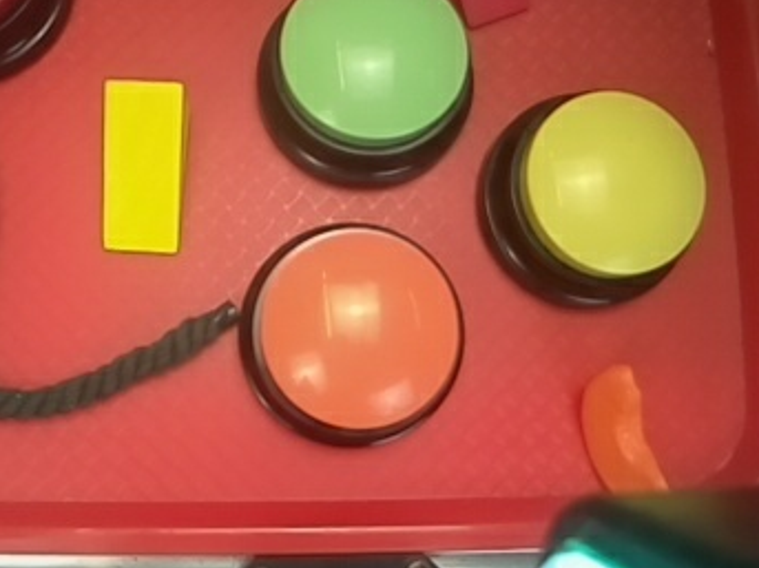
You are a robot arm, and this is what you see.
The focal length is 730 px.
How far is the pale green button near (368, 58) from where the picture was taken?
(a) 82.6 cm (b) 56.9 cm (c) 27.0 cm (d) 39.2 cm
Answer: c
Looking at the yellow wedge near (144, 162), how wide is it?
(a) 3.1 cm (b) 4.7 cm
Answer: a
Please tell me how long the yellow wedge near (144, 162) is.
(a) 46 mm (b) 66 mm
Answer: b
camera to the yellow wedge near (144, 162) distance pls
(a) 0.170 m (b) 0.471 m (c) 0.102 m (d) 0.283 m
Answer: d
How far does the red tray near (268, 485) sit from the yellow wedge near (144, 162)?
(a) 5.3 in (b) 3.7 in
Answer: a
